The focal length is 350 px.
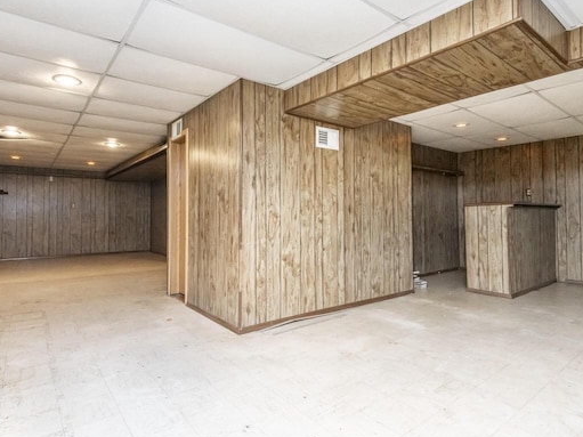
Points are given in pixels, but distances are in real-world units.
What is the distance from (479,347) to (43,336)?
3.91m

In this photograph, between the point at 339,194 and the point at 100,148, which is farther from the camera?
the point at 100,148

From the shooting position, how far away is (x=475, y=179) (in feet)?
23.7

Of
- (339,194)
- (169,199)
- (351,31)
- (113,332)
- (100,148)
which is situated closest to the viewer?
(351,31)

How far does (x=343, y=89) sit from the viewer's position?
10.0 ft

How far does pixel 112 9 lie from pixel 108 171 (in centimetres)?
865

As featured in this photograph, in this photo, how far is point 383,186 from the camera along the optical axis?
4838mm

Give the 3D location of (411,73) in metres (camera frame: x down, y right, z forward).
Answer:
(-1.11, 0.92, 2.73)

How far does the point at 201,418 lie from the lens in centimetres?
201

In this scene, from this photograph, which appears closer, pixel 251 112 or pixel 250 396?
pixel 250 396

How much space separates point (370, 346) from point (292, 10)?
2.65 meters

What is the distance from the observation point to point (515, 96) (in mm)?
4010

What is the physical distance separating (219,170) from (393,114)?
193 centimetres

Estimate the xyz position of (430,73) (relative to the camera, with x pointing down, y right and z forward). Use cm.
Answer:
(-111, 106, 272)

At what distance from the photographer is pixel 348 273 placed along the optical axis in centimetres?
433

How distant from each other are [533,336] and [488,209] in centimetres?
219

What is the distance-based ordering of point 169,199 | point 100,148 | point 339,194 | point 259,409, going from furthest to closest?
point 100,148 → point 169,199 → point 339,194 → point 259,409

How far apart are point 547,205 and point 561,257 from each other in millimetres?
1144

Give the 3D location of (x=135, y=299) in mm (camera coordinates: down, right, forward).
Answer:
(1085, -2104, 4737)

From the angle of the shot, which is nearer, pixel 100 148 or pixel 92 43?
pixel 92 43

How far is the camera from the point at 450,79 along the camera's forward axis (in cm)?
283

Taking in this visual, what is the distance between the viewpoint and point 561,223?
6.15m

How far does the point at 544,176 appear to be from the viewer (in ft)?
20.7
